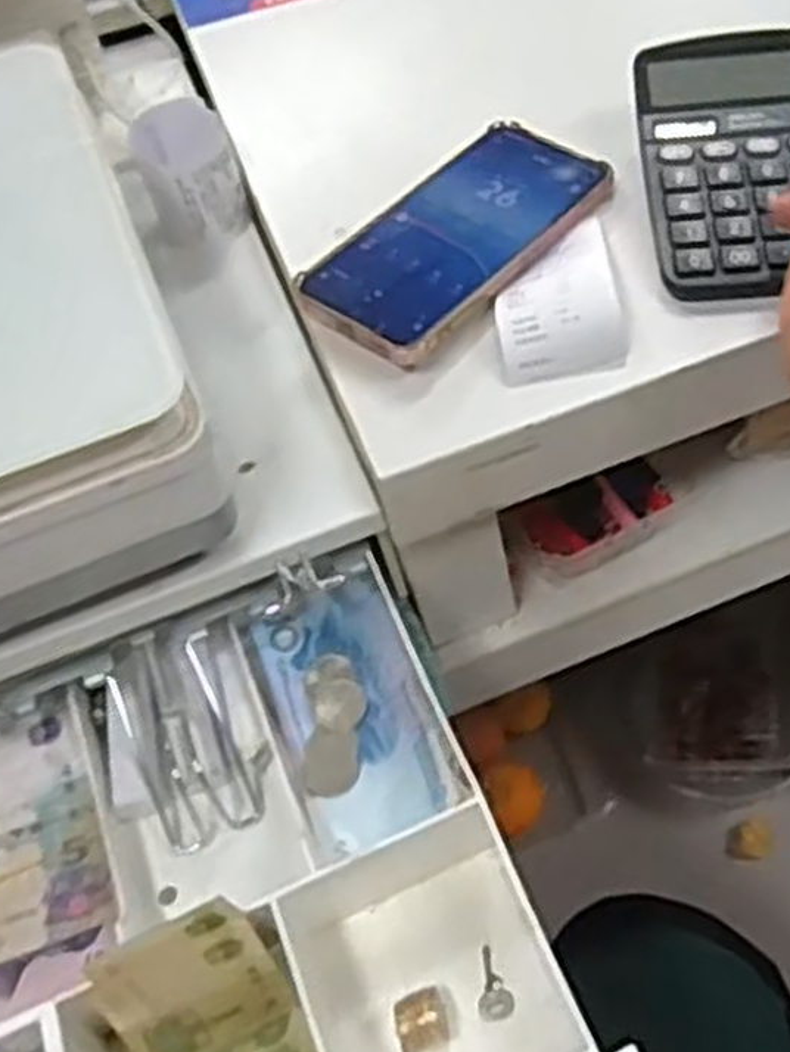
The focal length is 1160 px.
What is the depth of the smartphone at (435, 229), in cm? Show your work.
Edges: (342, 333), (576, 151)
True span parallel to the image plane ~ 14.0 cm
Apparent span = sqrt((576 - 342)**2 + (333 - 151)**2) = 296 px
Depth = focal length * true span / apparent span = 1160 * 14.0 / 296 = 54.9 cm
